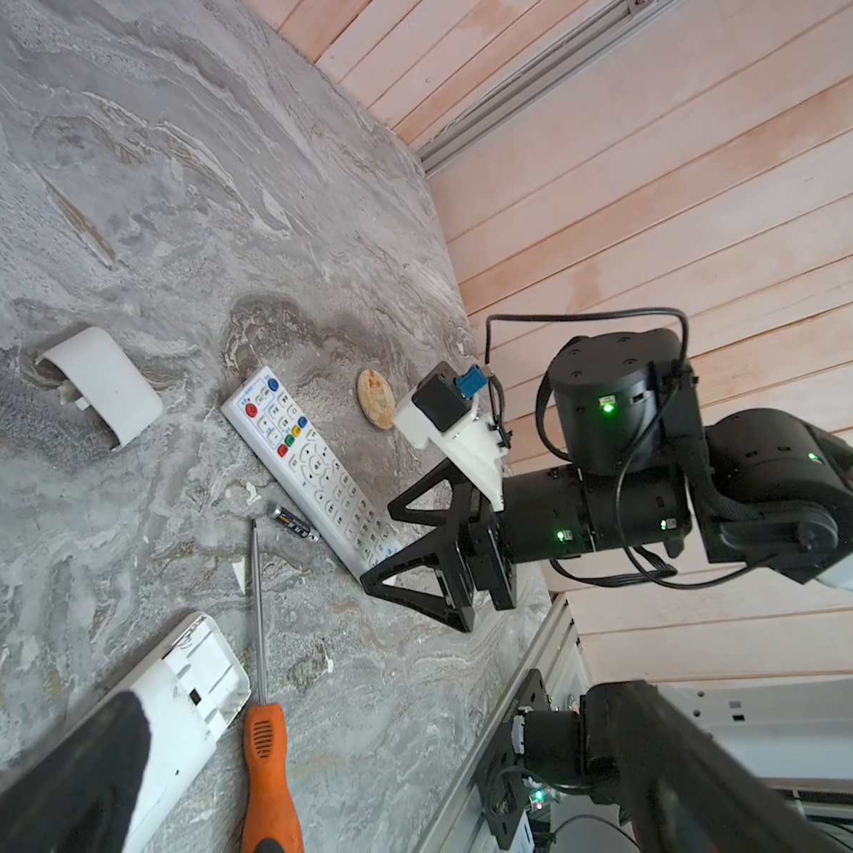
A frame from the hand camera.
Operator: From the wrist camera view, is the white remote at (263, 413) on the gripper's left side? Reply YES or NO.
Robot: YES
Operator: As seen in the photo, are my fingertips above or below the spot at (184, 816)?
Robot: above
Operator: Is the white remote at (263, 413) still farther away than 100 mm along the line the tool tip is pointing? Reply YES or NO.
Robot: YES
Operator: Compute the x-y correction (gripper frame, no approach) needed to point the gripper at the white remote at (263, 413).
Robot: left by 73 mm / down by 40 mm
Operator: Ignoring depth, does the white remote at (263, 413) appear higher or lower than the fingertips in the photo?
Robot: higher
